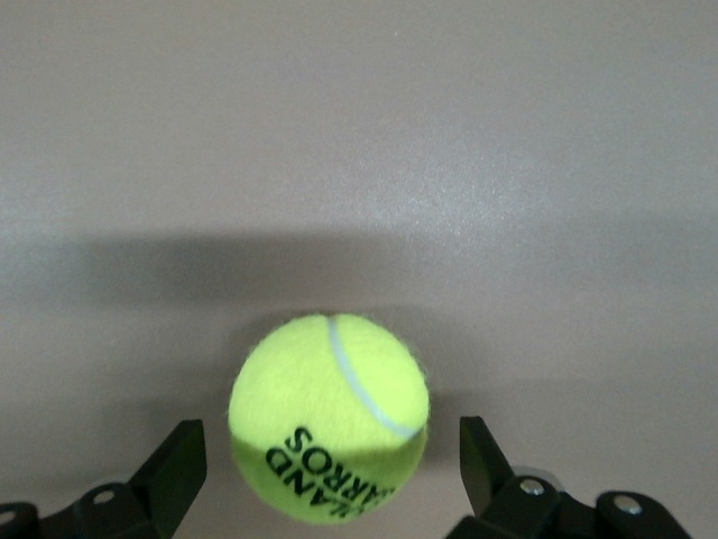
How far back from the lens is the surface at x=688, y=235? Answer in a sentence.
The z-distance from the camera to the surface at x=688, y=235 is 18 cm.
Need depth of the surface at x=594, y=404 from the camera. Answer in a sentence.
From the lens, the surface at x=594, y=404 is about 19 cm away.
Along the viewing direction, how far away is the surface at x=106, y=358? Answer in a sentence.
Seen from the camera, the surface at x=106, y=358 lies at a depth of 18 cm.
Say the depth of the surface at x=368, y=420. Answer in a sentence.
The distance from the camera to the surface at x=368, y=420 is 13 cm.
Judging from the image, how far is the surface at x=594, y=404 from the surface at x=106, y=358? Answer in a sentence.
In the real scene, the surface at x=594, y=404 and the surface at x=106, y=358 are separated by 21 cm, point to point.
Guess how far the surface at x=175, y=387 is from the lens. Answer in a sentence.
The distance between the lens and the surface at x=175, y=387 is 18 cm.
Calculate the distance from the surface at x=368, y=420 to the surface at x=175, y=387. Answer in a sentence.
The distance from the surface at x=368, y=420 to the surface at x=175, y=387 is 10 cm.
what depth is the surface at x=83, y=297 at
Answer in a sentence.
The z-distance from the camera to the surface at x=83, y=297 is 18 cm.
